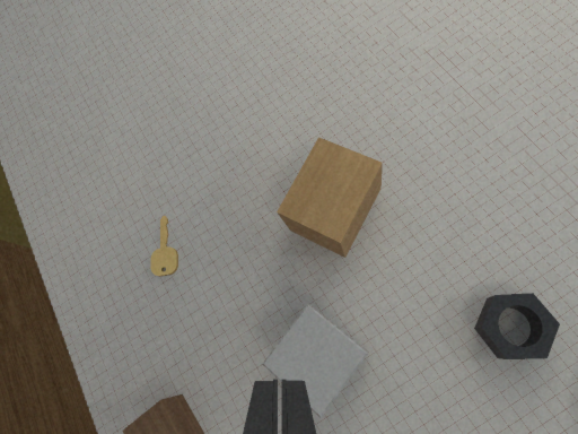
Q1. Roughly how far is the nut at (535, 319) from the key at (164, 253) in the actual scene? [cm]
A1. 26.9 cm

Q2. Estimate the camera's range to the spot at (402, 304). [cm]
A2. 28.4 cm

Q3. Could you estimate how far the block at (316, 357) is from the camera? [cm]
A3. 24.1 cm

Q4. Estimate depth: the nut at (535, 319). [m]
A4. 0.253 m

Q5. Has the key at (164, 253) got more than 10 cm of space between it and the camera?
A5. Yes

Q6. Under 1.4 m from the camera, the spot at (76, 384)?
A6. Yes

